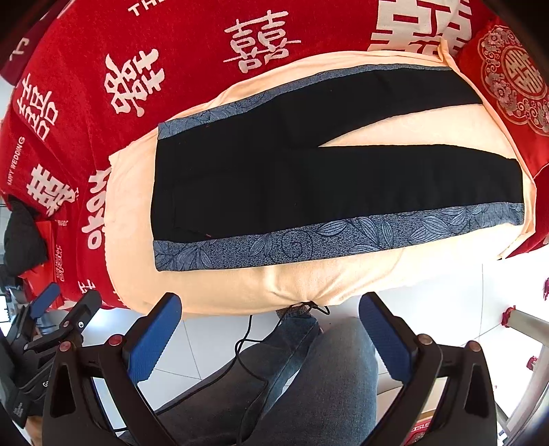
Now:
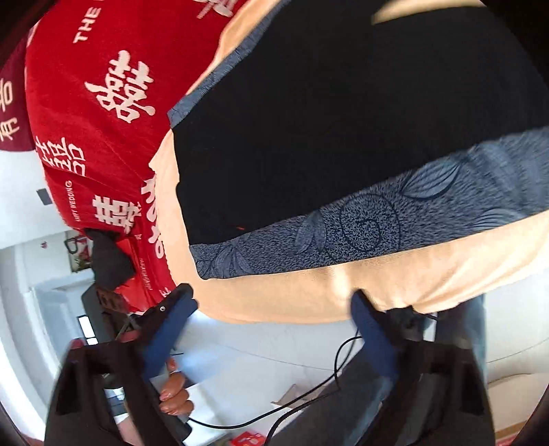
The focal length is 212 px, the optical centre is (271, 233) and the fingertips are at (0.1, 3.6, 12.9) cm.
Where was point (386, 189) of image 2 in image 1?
[309, 229]
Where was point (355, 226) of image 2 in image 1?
[289, 244]
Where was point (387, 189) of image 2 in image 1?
[309, 229]
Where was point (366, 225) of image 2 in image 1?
[295, 245]
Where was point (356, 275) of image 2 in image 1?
[281, 274]
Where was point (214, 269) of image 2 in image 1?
[174, 262]
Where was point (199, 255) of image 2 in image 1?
[162, 249]
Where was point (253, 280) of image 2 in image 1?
[201, 274]
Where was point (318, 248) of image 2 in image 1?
[265, 254]
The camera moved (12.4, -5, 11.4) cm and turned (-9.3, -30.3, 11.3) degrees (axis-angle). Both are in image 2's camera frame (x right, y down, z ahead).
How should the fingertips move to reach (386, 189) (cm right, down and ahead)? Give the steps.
Match in image 1: (309, 229)
Lens distortion: too large to triangulate
Depth by eye: about 13.8 cm
Right of the camera: about 8.5 cm
Down from the camera: about -3.2 cm
Offset = (right, down, depth) - fingertips = (8.5, -3.2, 13.8) - (0.1, 3.6, 12.9) = (8.4, -6.8, 0.9) cm
Is that point where the fingertips would close? no
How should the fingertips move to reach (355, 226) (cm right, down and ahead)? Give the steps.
Match in image 1: (289, 244)
Lens distortion: too large to triangulate
Depth by eye: about 16.3 cm
Right of the camera: about 6.8 cm
Down from the camera: about -0.5 cm
Offset = (right, down, depth) - fingertips = (6.8, -0.5, 16.3) - (0.1, 3.6, 12.9) = (6.7, -4.1, 3.4) cm
Is that point where the fingertips would close? no
